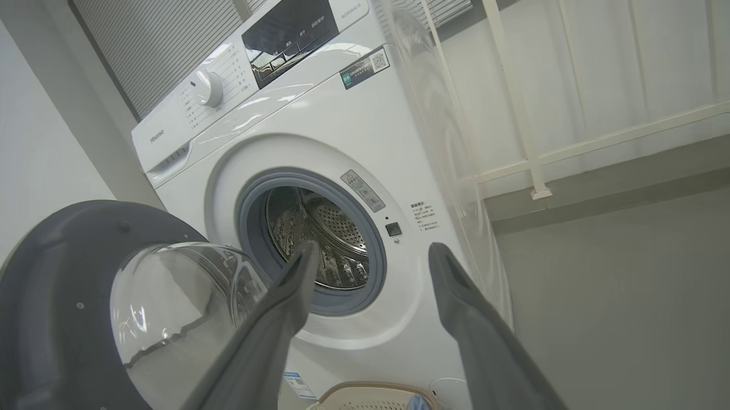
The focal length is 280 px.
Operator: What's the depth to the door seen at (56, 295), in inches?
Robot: 11.5 inches
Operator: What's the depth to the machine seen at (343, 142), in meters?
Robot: 0.410 meters
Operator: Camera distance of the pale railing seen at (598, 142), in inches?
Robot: 41.6 inches
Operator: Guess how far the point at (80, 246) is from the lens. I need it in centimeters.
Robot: 33.4 centimeters
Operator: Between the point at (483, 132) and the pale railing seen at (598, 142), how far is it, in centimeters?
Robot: 42.9 centimeters
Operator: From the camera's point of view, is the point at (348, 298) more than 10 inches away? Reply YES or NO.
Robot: YES
